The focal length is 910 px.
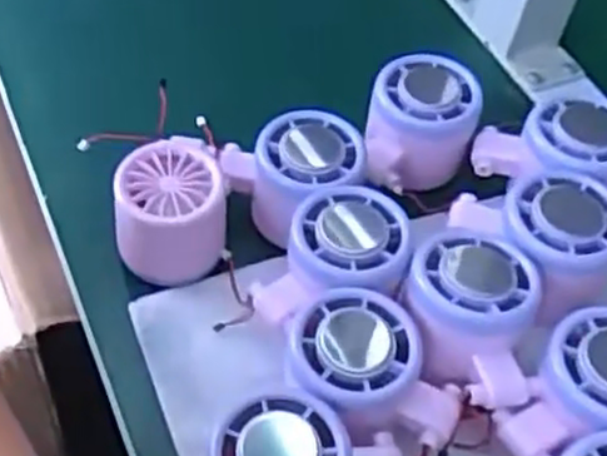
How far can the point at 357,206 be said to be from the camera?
436 millimetres

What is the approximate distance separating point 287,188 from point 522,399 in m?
0.143

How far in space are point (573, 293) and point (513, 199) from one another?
0.168 ft

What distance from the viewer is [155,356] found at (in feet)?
1.445

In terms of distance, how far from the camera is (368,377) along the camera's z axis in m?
0.383

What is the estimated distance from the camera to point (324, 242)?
421mm

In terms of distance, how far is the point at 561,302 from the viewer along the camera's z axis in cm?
43.6

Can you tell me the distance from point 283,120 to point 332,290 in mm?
108

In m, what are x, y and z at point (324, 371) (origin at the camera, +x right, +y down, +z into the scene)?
(0.007, 0.059, 0.384)

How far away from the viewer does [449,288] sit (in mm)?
408

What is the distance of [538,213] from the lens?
17.31 inches

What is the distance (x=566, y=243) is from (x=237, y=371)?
16.0cm

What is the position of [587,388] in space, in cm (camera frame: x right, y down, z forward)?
(11.3, 6.5, 39.3)

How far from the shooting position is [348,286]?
0.407 meters

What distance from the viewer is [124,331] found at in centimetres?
45.2

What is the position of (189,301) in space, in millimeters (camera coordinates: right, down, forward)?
(-58, 37, 457)
